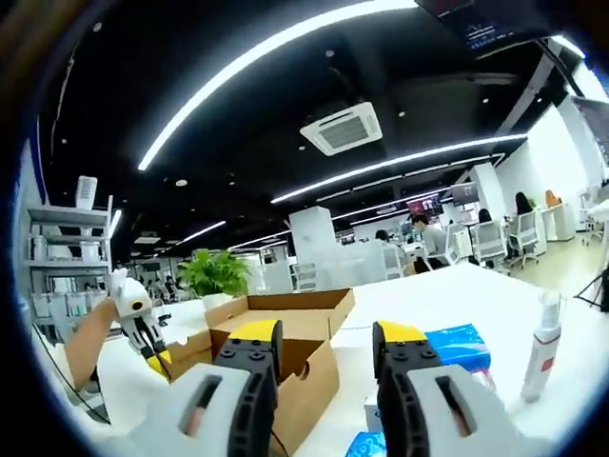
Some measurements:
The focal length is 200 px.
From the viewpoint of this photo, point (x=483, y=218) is 2.17 m away.
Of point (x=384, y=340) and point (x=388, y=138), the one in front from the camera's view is point (x=384, y=340).
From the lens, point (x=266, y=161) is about 3.02 m away.
